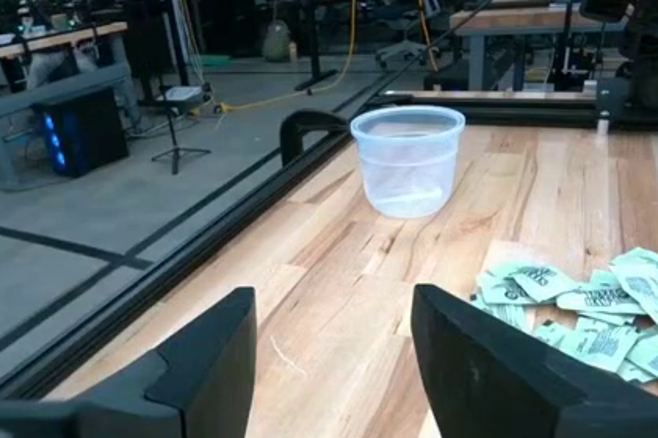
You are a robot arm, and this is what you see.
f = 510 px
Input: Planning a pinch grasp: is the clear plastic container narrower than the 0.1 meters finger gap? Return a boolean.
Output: true
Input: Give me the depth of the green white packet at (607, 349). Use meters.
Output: 0.297 meters or so.
